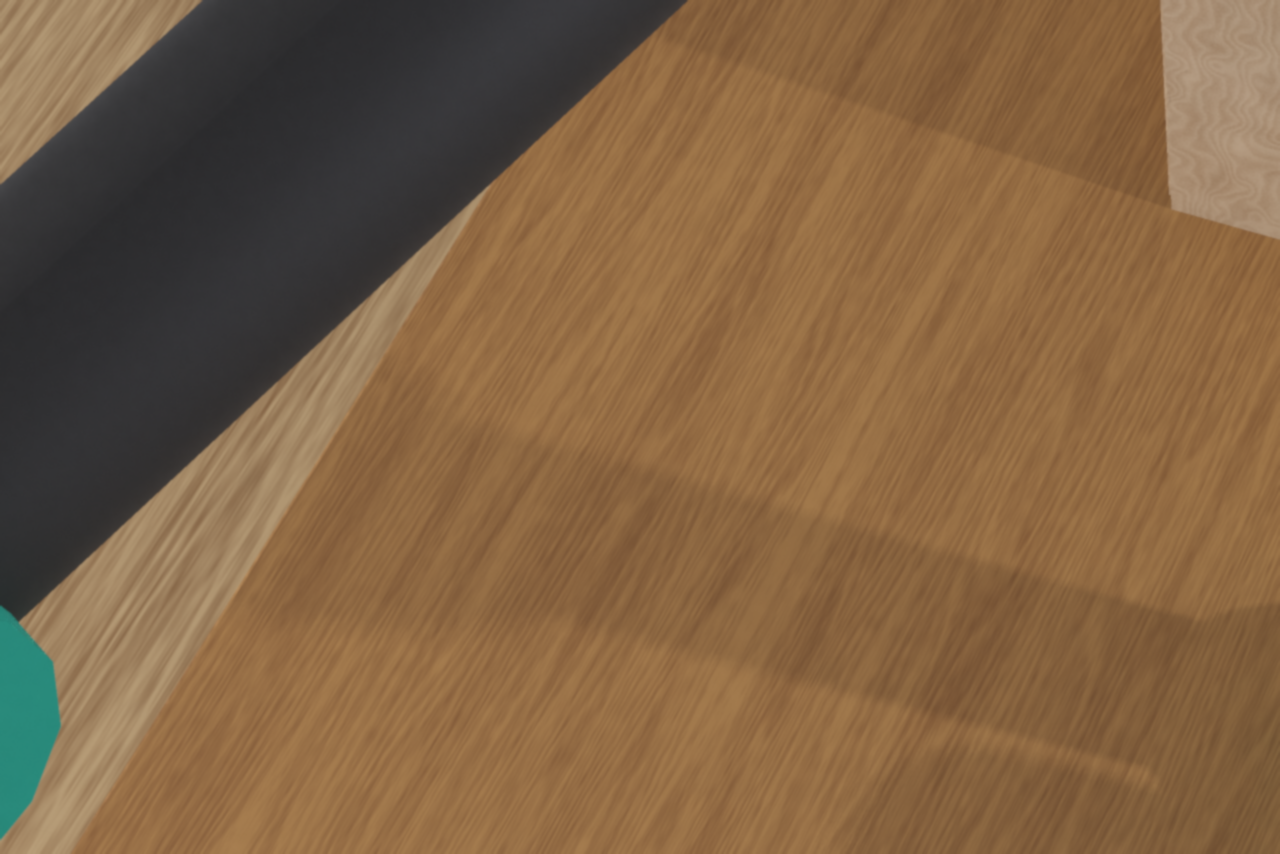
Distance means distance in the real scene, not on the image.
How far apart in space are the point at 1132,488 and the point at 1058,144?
16.2 cm

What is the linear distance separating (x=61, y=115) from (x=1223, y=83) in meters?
1.323

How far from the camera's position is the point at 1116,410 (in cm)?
129.4

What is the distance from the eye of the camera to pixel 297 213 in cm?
58.2

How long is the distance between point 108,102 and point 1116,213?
2.626ft

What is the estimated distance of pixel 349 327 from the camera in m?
2.302

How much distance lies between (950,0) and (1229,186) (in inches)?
6.35

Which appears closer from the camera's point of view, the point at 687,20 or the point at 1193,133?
the point at 1193,133

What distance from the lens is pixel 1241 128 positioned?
4.223 ft

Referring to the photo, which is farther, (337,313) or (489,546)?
(489,546)

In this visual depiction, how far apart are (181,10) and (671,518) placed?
1.279 meters

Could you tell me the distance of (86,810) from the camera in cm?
211.7

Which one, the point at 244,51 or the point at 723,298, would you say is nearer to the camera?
the point at 244,51

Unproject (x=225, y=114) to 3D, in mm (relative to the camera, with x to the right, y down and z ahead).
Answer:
(-67, -50, 580)

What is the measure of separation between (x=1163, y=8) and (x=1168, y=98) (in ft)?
0.157

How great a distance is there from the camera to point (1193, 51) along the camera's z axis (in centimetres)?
126.5

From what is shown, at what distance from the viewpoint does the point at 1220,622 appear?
1.236 meters

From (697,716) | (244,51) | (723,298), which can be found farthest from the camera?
(723,298)

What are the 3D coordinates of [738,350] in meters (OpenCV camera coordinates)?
(0.037, -0.028, 1.335)

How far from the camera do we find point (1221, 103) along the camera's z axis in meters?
1.281

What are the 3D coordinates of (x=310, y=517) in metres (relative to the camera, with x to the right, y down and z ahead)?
(-0.121, 0.033, 1.319)

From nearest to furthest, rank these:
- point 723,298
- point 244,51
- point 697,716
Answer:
point 244,51 → point 697,716 → point 723,298

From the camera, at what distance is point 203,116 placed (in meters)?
0.581
